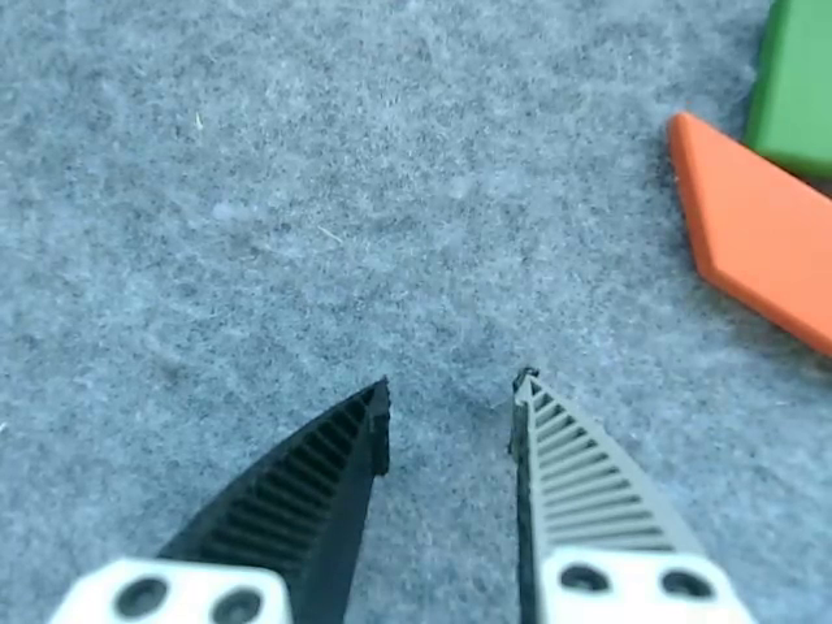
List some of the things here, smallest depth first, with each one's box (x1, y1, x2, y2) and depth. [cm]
1. orange block: [668, 113, 832, 356], 11.7 cm
2. green block: [745, 0, 832, 177], 11.7 cm

